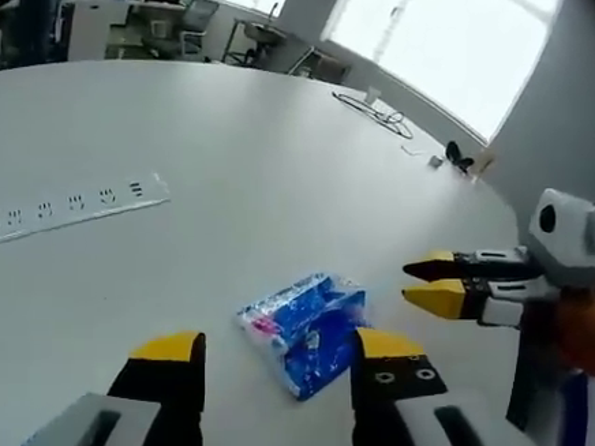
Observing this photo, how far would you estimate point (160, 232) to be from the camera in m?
0.29

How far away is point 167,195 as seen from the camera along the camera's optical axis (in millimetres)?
338

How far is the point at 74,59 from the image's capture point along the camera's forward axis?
5.674ft

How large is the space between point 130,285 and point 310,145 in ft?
1.63

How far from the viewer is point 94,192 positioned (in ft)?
0.93

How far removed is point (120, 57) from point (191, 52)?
3.597ft

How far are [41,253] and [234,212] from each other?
0.24 m

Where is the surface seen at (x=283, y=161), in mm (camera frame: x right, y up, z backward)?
(-26, 114, -524)

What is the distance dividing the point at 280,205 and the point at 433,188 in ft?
1.92

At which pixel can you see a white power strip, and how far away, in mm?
(63, 210), 245 mm

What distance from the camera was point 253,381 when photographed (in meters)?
0.22

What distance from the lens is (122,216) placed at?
0.929 feet

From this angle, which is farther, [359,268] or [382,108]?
[382,108]

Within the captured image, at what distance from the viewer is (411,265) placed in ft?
0.79

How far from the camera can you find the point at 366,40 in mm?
2061

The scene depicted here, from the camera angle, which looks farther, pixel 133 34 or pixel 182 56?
pixel 133 34

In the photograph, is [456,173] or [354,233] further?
[456,173]

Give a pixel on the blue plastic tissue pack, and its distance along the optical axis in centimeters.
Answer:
(306, 326), 25.3 centimeters

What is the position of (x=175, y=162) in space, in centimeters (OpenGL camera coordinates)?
(-17.9, 8.7, -39.0)
